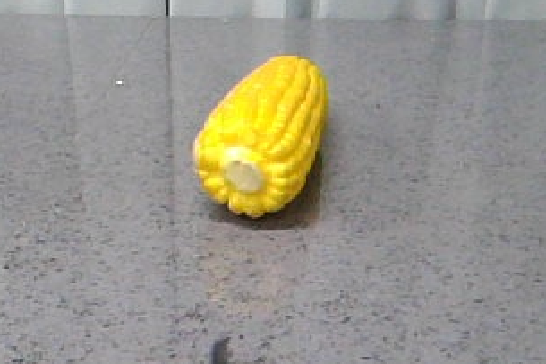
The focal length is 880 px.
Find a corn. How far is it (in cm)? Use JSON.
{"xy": [264, 133], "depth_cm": 37.2}
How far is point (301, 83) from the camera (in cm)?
43.3
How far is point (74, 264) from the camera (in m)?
0.355
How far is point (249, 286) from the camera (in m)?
0.337
